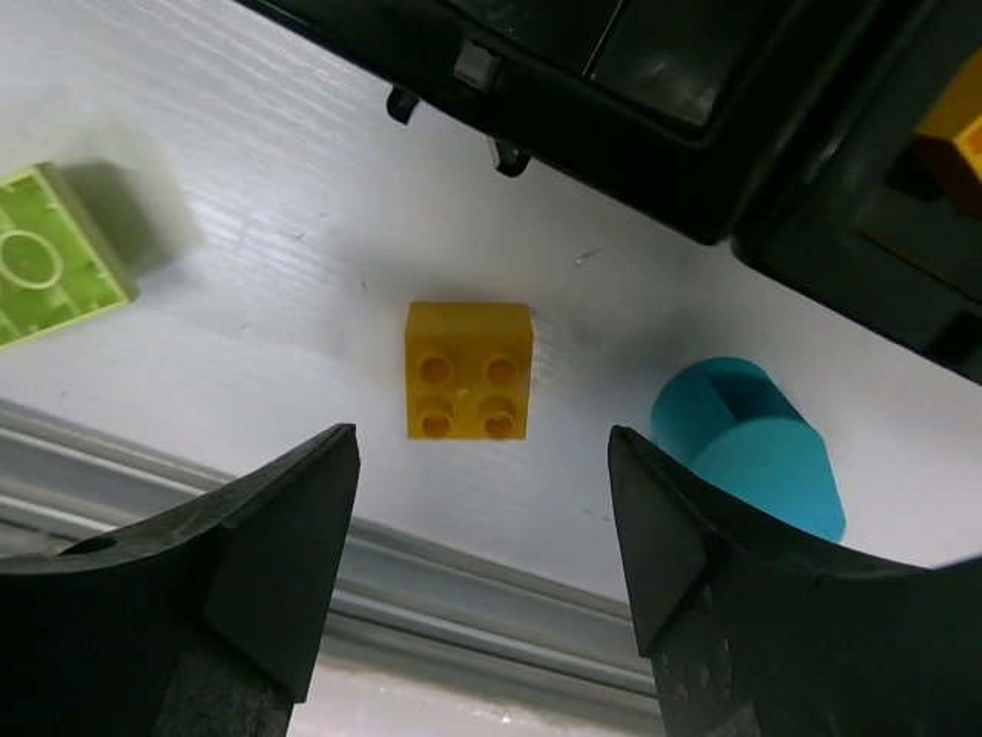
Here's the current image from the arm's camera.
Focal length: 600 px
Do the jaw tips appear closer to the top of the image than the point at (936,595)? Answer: yes
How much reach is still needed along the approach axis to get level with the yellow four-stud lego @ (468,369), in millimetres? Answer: 16
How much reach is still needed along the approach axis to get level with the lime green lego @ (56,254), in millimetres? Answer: 21
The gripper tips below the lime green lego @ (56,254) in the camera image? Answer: yes
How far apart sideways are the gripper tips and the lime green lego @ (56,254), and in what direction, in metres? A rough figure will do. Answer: left: 0.09
